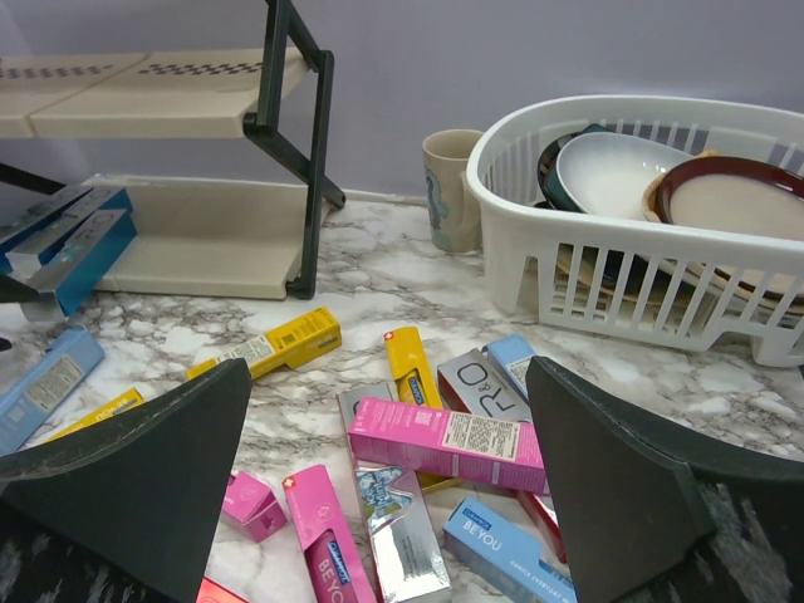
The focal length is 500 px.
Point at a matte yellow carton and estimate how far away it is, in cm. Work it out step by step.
Location: (310, 336)
Opposite edges: (256, 336), (272, 369)
Size in the image = sqrt((272 - 256)^2 + (369 - 336)^2) = 37 px
Actual size: about 3.9 cm
Depth = focal length * actual size / size in the image = 500 * 3.9 / 37 = 52.7 cm
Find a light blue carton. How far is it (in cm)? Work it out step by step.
Location: (73, 354)
Opposite edges: (24, 375), (57, 405)
Size in the image = sqrt((57 - 24)^2 + (405 - 375)^2) = 45 px
Actual size: about 4.4 cm
Depth = focal length * actual size / size in the image = 500 * 4.4 / 45 = 48.9 cm
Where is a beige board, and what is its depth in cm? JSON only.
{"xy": [180, 94], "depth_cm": 53.7}
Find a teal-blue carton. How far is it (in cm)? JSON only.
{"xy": [486, 543], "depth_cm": 34.6}
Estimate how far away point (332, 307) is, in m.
0.605
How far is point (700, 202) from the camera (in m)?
0.523
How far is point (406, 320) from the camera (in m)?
0.577
